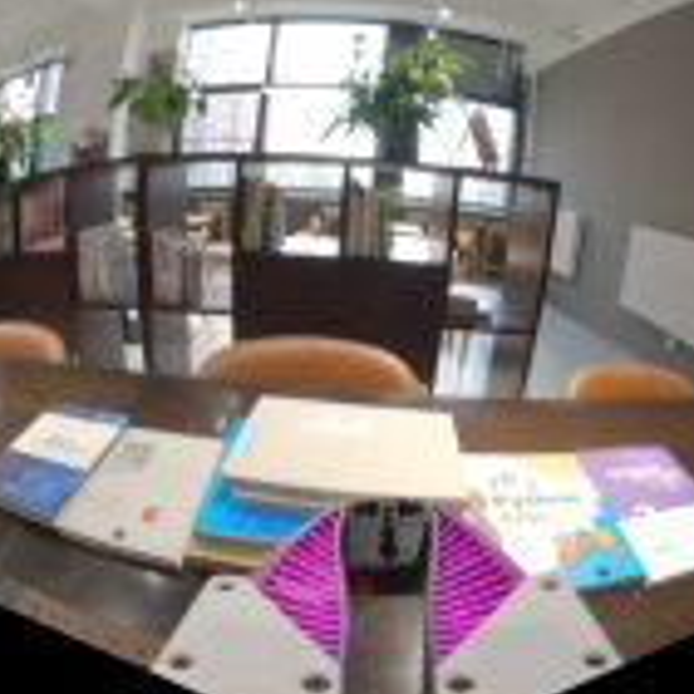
Let me know the depth of pixel (676, 627). Give it in metres. Number only.

0.26

Find the real distance, not the image one, between pixel (474, 243) and pixel (130, 287). Give it in metres. Number only.

3.73

Pixel (292, 56) vs pixel (474, 430): is the first one nearer the camera?

no

Check whether the distance from the camera to pixel (366, 27) is below 10 m.

yes

What's the distance from my viewpoint to pixel (130, 287) (metres)? Number only.

1.77

If you measured straight from pixel (474, 430) to pixel (292, 56) with a ruler, what would you get (metres)? Number only.

6.30

What depth does the camera see pixel (474, 243) at (metres)? Number only.

4.50

What's the depth of pixel (273, 253) in this frame (metres)? Number only.

1.47

